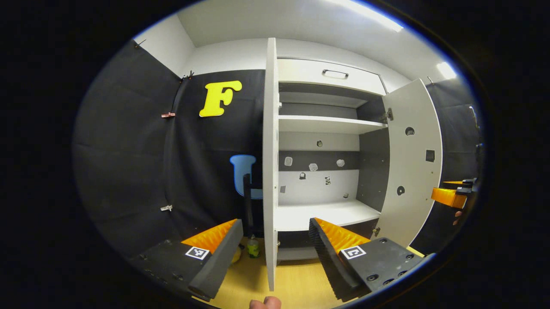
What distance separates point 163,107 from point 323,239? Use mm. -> approx. 1125 millimeters
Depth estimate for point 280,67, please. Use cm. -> approx. 39.8 centimeters
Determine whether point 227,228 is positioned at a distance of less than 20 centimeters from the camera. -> yes
